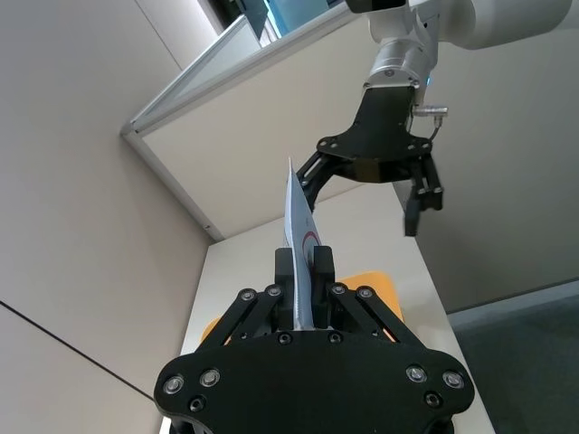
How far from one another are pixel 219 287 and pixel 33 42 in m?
0.567

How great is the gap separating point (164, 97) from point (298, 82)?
1.046 ft

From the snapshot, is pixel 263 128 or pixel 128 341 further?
pixel 263 128

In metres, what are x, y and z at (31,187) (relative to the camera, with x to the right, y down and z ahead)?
(-0.377, -0.044, 0.514)

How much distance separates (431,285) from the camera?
22.24 inches

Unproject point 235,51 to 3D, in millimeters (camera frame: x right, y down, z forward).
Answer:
(-170, -531, 1128)

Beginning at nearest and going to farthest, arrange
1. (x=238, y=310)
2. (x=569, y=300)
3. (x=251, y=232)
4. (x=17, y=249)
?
(x=238, y=310)
(x=17, y=249)
(x=251, y=232)
(x=569, y=300)

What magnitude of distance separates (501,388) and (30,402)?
3.830 feet

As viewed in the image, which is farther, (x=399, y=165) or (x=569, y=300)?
(x=569, y=300)

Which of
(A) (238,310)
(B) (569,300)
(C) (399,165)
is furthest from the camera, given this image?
(B) (569,300)

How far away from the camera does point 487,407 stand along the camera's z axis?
40.33 inches

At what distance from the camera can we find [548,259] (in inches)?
39.23

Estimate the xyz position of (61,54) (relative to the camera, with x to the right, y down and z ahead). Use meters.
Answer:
(-0.415, -0.297, 0.643)

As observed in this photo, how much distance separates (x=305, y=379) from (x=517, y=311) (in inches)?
55.06

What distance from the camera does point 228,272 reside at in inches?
32.70

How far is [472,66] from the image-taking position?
66.0cm

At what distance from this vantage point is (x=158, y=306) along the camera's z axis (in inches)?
27.56

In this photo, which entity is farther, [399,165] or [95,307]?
[95,307]

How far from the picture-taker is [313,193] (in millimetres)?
286

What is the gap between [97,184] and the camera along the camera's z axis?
0.640 meters

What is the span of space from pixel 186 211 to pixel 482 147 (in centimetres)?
70.7

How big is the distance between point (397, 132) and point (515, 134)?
628mm

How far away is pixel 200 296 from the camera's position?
80.0 centimetres
